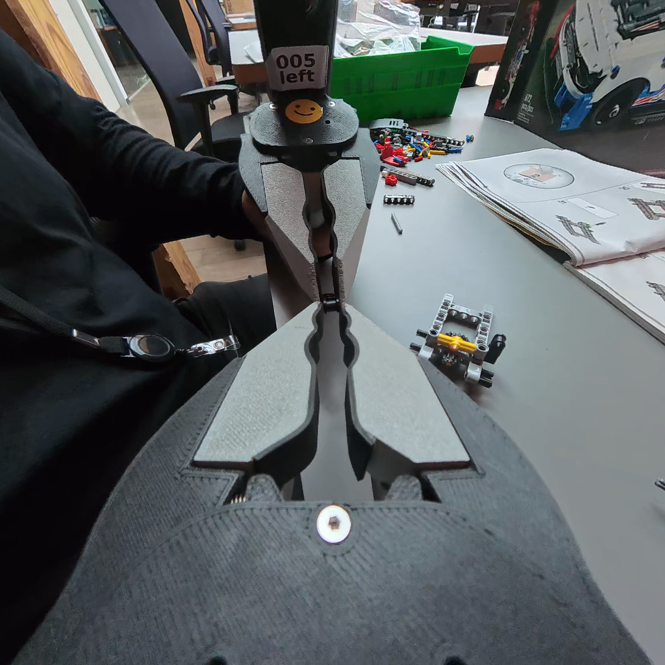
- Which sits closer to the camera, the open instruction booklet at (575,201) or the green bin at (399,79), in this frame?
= open instruction booklet
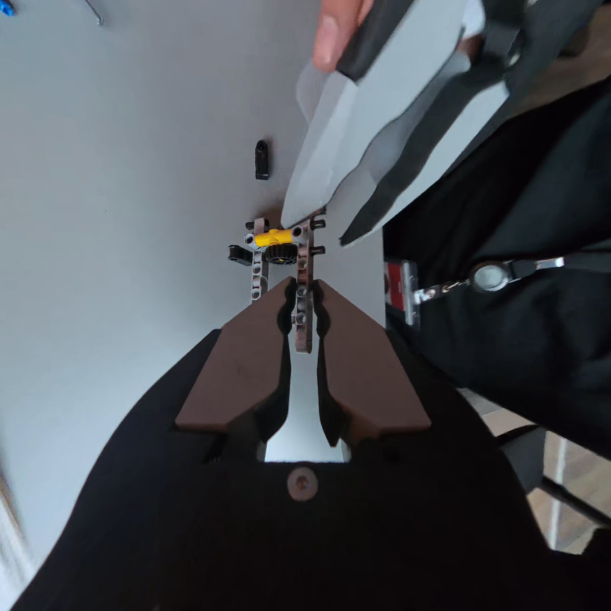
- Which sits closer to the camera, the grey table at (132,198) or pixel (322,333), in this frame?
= pixel (322,333)
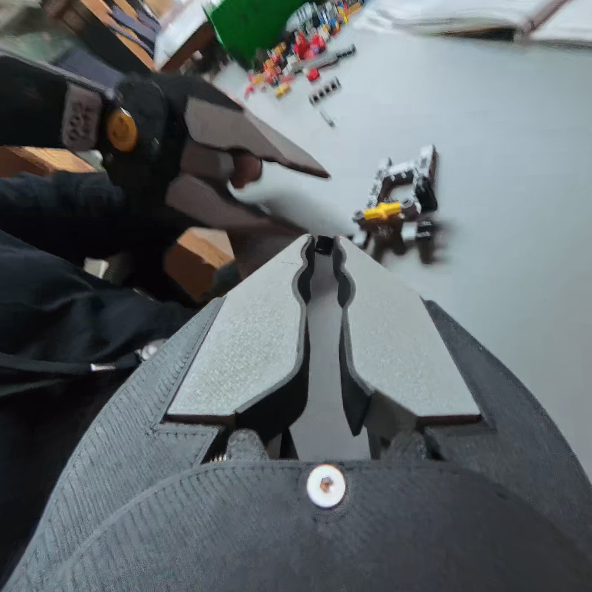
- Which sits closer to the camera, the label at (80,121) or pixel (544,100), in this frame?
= pixel (544,100)
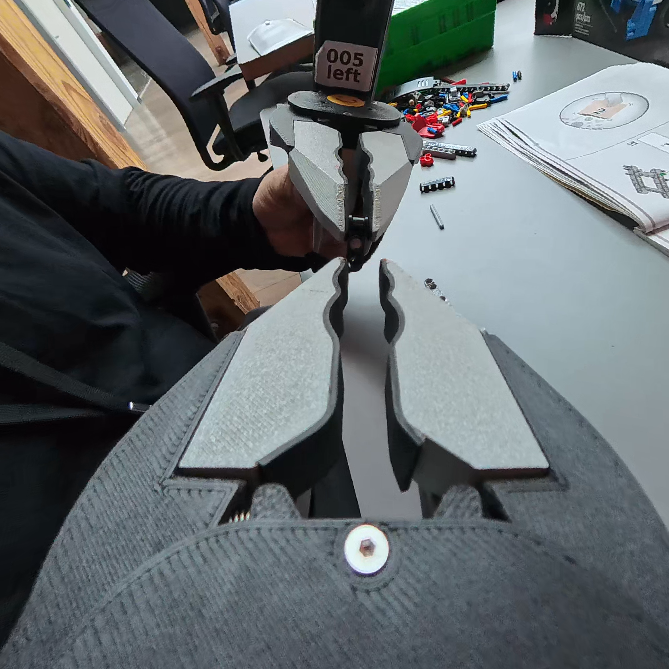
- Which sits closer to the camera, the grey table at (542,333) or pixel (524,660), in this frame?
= pixel (524,660)
